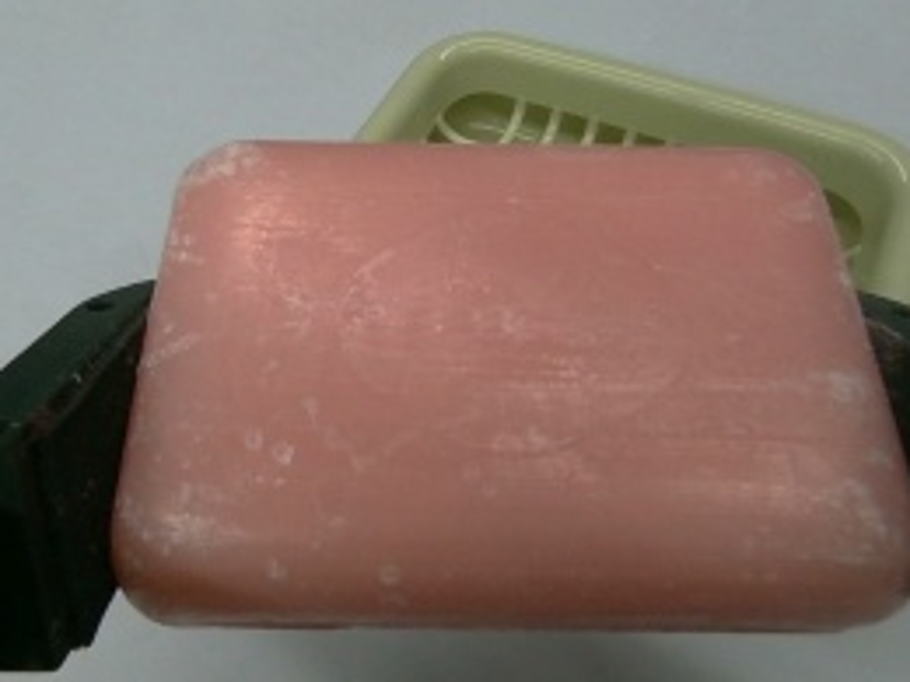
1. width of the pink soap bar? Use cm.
5.0 cm
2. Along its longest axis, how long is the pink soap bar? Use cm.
7.3 cm
